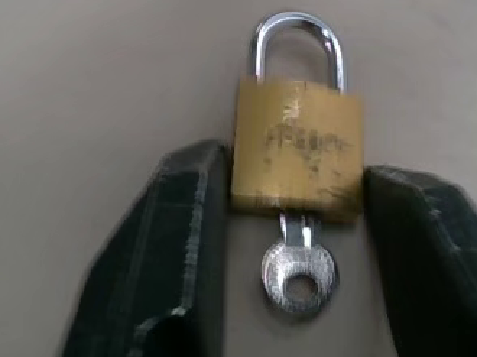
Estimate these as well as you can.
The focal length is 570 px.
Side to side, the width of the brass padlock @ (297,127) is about 2.3 cm.
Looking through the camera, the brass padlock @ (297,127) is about 10.0 cm away.
